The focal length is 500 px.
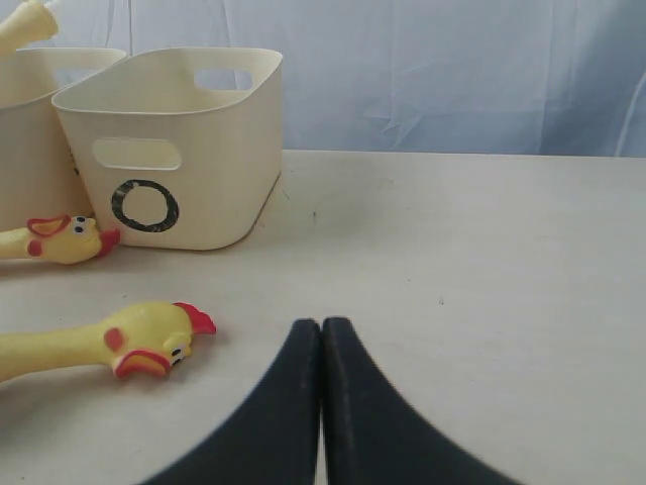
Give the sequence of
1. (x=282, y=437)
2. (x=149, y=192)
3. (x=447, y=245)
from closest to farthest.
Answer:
(x=282, y=437) → (x=149, y=192) → (x=447, y=245)

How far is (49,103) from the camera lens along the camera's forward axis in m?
0.448

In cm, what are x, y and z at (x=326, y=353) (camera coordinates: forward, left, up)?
(9.7, -0.1, -2.6)

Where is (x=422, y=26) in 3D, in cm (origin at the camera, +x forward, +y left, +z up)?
(70.7, -14.2, 27.5)

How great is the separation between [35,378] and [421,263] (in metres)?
0.324

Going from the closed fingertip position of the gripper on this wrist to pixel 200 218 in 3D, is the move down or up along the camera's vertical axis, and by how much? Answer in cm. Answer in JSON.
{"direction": "up", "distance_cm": 3.4}

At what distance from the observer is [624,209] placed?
1.774 ft

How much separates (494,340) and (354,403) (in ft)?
1.084

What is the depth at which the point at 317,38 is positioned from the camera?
0.743 metres

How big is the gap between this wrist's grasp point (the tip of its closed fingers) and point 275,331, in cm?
28.0

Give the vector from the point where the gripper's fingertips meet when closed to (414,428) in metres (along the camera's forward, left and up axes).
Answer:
(-0.048, -0.014, 0.002)

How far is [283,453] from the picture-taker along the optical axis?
0.066 m

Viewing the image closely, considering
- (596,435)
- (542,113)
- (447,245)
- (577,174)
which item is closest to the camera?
(596,435)

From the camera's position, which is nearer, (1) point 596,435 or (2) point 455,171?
(1) point 596,435

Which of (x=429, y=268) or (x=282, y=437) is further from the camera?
(x=429, y=268)

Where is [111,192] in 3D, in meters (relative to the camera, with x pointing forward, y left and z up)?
(0.455, 0.191, 0.026)

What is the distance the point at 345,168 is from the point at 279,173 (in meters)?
0.088

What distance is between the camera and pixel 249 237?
509mm

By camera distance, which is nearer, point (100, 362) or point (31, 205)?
point (100, 362)

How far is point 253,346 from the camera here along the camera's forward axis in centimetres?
38.0

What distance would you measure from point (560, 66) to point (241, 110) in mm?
501

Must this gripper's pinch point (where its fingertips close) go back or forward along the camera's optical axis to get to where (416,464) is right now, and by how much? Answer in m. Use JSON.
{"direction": "back", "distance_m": 0.058}

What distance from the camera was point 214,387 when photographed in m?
0.347

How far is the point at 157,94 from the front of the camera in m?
0.610

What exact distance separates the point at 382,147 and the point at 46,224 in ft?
1.703

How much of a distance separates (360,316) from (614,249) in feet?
0.858

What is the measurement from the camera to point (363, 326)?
394 mm
